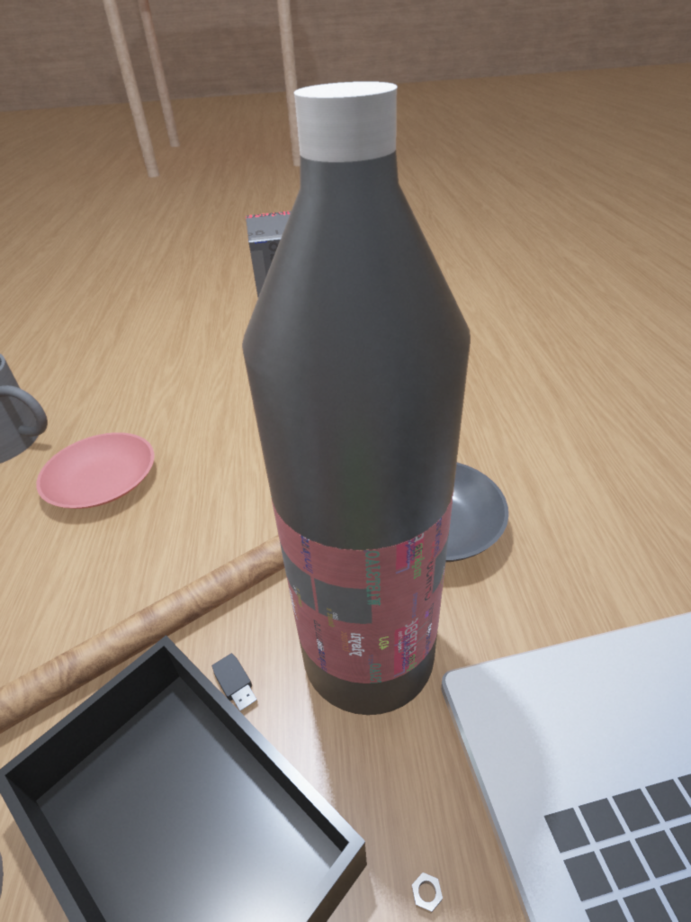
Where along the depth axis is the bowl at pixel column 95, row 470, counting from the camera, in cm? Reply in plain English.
The camera is 51.0 cm from the bowl at pixel column 95, row 470.
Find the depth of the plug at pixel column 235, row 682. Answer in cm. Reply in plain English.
It's roughly 34.0 cm from the lens.
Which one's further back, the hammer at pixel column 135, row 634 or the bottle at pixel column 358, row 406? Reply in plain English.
I'd go with the hammer.
